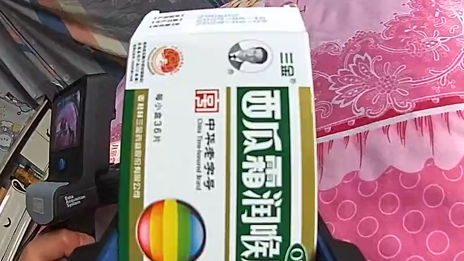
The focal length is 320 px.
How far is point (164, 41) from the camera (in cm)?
11.1
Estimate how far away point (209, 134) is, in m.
0.103
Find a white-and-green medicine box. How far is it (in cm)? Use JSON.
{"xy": [220, 156], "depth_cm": 10.1}
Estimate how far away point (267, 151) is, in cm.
10.0
